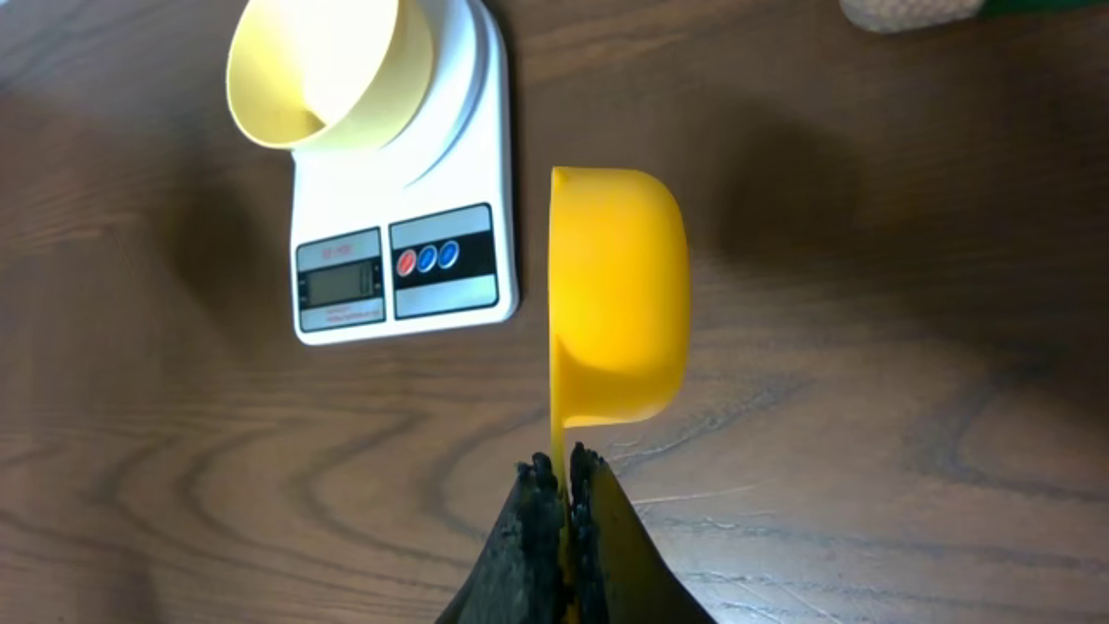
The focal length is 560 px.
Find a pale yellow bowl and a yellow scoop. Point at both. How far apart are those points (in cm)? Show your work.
Pale yellow bowl: pixel (333, 58), depth ≈ 32.6 cm
Yellow scoop: pixel (617, 233), depth ≈ 10.3 cm
Offset across the image ≈ 19.2 cm
Depth offset = 32.6 − 10.3 = 22.3 cm
Straight-line distance = √(offset across the image² + depth offset²) = √(19.2² + 22.3²) = 29.4 cm
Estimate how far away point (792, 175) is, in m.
0.252
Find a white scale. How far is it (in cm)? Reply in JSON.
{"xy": [402, 253], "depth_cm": 31.3}
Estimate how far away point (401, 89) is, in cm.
27.9
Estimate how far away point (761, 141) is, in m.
0.261
